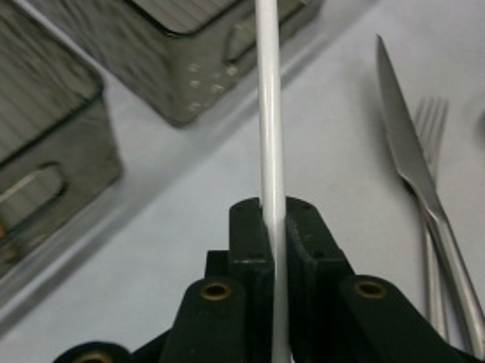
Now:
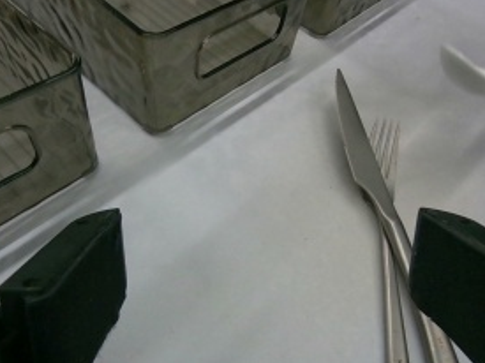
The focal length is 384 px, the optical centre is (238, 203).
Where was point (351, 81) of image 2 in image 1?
[391, 46]
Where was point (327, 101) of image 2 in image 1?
[363, 71]
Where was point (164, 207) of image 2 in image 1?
[200, 212]
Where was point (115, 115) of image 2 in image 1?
[135, 106]
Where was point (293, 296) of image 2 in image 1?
hidden
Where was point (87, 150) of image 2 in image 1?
[114, 162]
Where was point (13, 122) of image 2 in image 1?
[40, 162]
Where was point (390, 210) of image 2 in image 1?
[434, 202]
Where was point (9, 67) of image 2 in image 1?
[11, 56]
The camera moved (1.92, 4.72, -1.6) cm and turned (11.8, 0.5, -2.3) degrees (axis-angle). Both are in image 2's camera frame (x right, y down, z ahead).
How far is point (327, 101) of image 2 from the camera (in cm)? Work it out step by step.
Same point in image 1: (363, 71)
Lens distortion: small
With the camera's turn undone = (363, 71) rotated by (-11.8, -0.5, 2.3) degrees = (357, 160)
Disparity in y = 160 - 101 = 59 px
Pixels from centre = 160 - 203 = -43 px
Depth = (focal length × move down - pixels from centre × move ahead) / disparity = (384 × 4.72 - (-43) × (-1.6)) / 59 = (1812.48 - 68.8) / 59 = 1743.68 / 59 = 29.6 cm
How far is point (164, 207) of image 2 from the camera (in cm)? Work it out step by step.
Same point in image 1: (200, 212)
Lens distortion: small
With the camera's turn undone = (200, 212) rotated by (-11.8, -0.5, 2.3) degrees = (194, 291)
Disparity in y = 291 - 207 = 84 px
Pixels from centre = 291 - 203 = 88 px
Depth = (focal length × move down - pixels from centre × move ahead) / disparity = (384 × 4.72 - 88 × (-1.6)) / 84 = (1812.48 - (-140.8)) / 84 = 1953.28 / 84 = 23.3 cm
